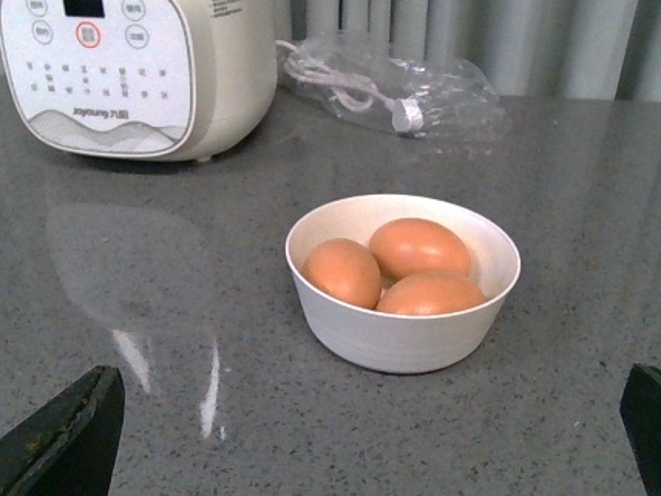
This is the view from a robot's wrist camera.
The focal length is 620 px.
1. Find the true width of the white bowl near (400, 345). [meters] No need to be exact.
0.11 meters
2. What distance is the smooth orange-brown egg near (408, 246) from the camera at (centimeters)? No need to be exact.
33 centimeters
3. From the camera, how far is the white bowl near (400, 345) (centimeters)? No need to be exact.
28 centimeters
